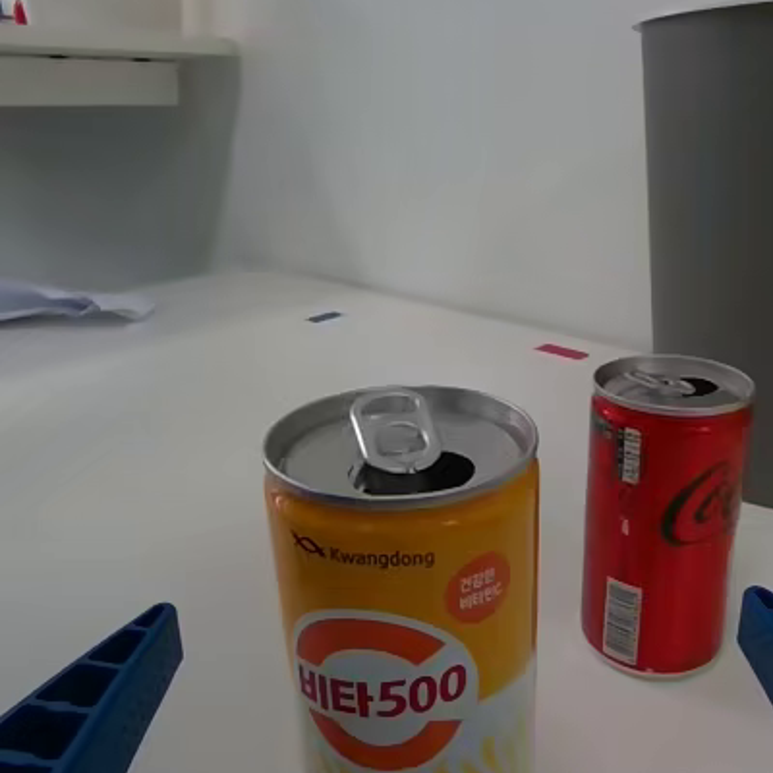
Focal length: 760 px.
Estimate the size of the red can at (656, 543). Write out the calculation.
Physical size ≈ 11.3 cm
Edge pixels: (642, 675), (677, 356)
Size in the image = √((677 − 642)² + (675 − 356)²) = 321 px
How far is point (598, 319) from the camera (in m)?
0.661
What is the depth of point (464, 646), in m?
0.135
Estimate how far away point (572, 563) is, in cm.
33.8
